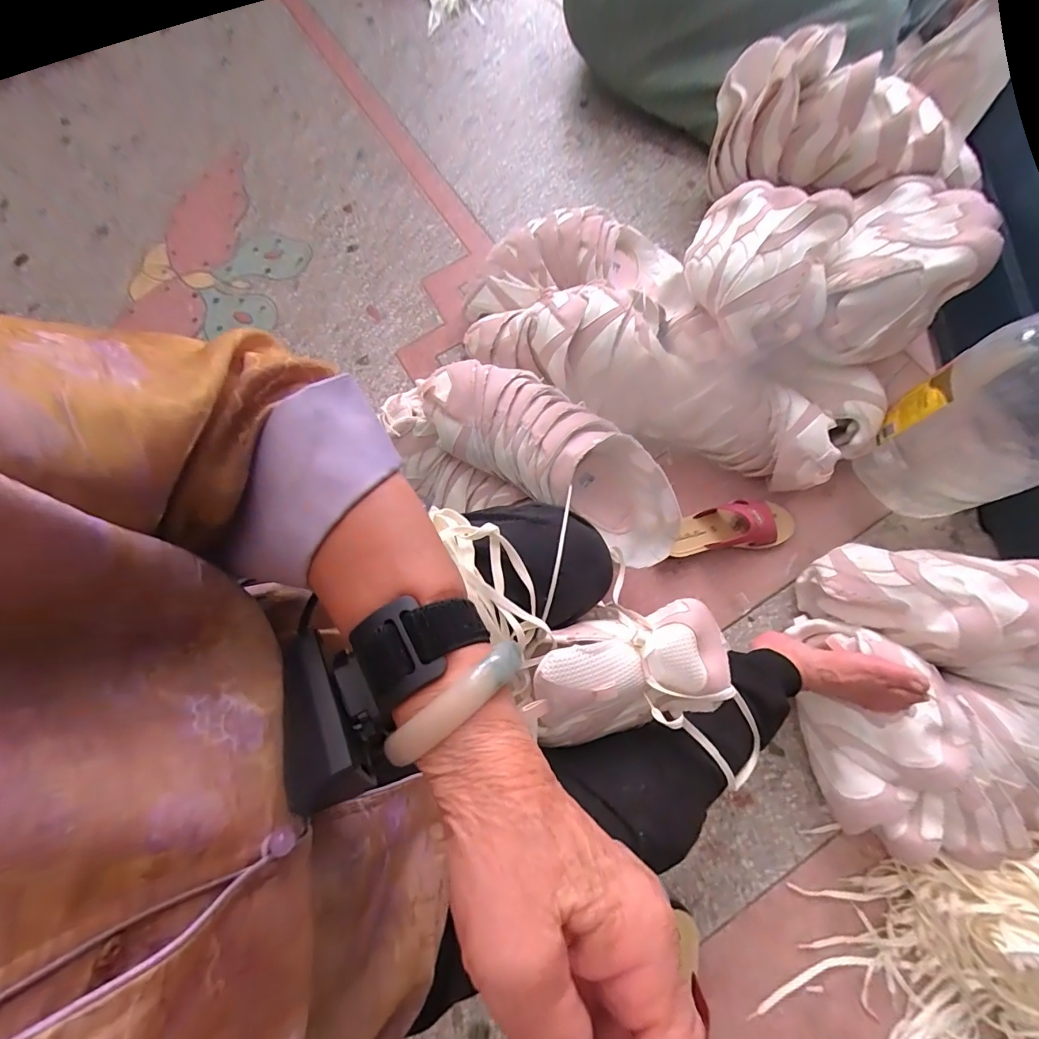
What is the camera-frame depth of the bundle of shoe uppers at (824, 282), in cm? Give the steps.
Edge pixels: (684, 270), (997, 260)
Real span parallel to the image plane ~ 46.4 cm
Span in pixels = sqrt((997 - 684)**2 + (270 - 260)**2) = 313 px
Focal length ~ 460 px
Distance = focal length * real span / span in pixels = 460 * 46.4 / 313 = 68.2 cm
